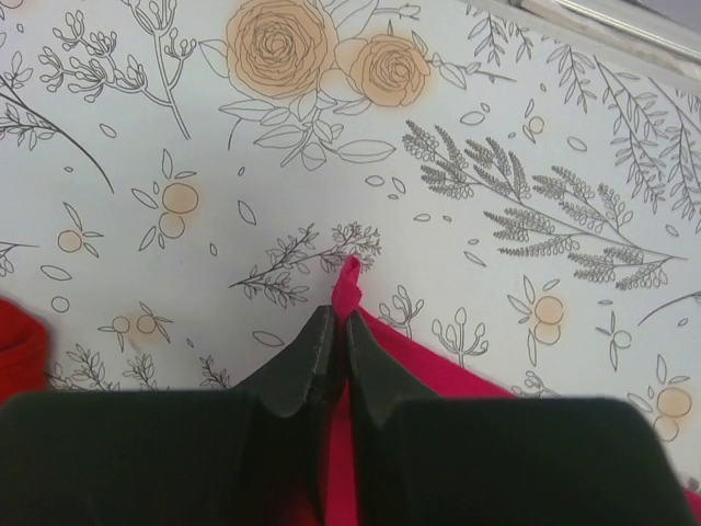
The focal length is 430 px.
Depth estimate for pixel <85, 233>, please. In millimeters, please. 152
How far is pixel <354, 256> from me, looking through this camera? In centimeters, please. 15.3
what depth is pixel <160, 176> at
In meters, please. 0.153
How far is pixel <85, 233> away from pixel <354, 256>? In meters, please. 0.096
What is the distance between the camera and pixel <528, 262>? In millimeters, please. 155
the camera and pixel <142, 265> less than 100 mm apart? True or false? false
